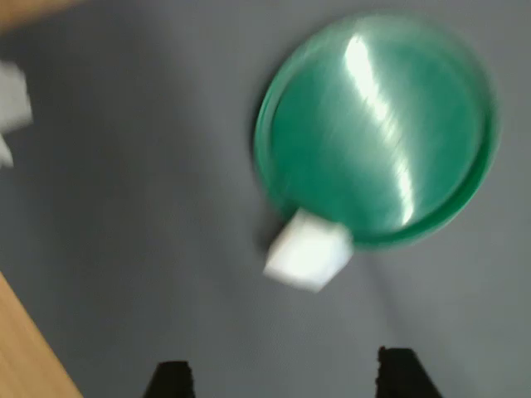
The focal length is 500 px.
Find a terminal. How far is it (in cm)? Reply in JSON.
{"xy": [307, 251], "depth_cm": 18.5}
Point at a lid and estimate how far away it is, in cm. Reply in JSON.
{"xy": [373, 133], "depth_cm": 18.4}
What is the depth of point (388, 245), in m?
0.197
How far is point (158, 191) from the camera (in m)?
0.189
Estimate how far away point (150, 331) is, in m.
0.207
